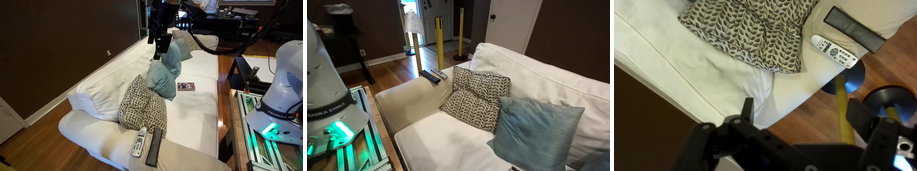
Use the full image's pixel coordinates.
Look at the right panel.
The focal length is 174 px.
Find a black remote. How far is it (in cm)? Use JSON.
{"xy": [854, 30], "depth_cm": 52.5}
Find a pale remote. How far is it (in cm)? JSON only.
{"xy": [834, 51], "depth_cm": 57.0}
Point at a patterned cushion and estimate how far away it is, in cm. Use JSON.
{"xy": [756, 30], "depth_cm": 64.1}
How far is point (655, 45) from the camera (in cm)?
58.8
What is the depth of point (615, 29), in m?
0.56
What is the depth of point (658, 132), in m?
0.64
